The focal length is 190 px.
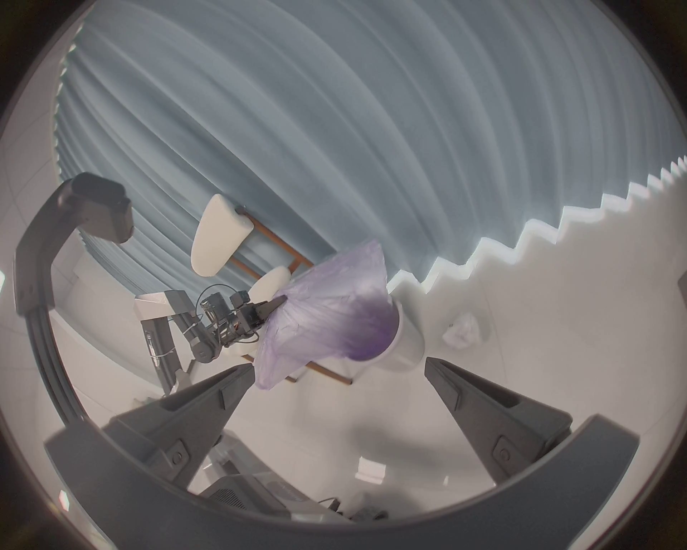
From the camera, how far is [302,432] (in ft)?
2.206

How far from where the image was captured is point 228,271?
92.9 cm

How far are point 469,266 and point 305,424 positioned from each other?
3.211ft

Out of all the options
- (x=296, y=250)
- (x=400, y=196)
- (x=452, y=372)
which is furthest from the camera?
(x=296, y=250)

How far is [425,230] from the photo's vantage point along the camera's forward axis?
0.614 metres

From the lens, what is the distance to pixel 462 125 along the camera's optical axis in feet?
1.072

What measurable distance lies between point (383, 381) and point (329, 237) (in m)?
0.564

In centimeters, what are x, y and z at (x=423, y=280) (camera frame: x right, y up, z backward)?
(32.8, -1.6, -72.7)

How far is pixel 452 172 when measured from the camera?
431mm

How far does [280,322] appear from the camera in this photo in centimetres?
35.5

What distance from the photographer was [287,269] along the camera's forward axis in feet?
2.282

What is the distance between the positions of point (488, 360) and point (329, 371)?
0.531m

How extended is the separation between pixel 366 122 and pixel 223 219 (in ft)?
1.706

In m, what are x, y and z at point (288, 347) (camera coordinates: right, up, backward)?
(-0.111, -0.146, -0.361)

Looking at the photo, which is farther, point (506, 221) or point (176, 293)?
point (506, 221)

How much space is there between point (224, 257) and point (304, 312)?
60.2 centimetres

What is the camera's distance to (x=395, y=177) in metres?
0.487

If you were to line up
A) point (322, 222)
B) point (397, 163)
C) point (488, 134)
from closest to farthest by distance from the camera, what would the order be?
point (488, 134)
point (397, 163)
point (322, 222)

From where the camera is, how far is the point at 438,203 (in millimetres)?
473

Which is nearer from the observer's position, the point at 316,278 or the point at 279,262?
the point at 316,278

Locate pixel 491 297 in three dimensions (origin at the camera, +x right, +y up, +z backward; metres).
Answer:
(0.514, -0.071, -0.536)

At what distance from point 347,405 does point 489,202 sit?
34.28 inches

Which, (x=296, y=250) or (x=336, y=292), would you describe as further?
(x=296, y=250)
